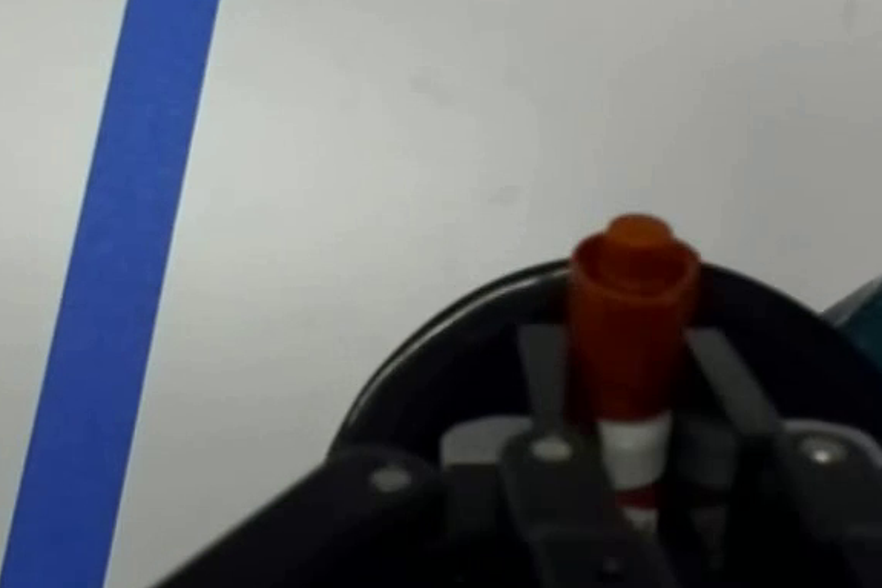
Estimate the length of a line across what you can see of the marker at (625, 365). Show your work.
Actual span ~ 1.5 cm
Edge pixels: (567, 354), (676, 375)
Span in pixels = sqrt((676 - 567)**2 + (375 - 354)**2) = 111 px
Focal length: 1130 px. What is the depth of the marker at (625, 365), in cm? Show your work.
Depth = focal length * actual span / span in pixels = 1130 * 1.5 / 111 = 15.3 cm
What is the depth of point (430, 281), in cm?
27.2
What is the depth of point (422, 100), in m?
0.28
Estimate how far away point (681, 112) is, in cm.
28.2
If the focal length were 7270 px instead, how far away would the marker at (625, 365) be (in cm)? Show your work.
Depth = focal length * actual span / span in pixels = 7270 * 1.5 / 111 = 98.2 cm
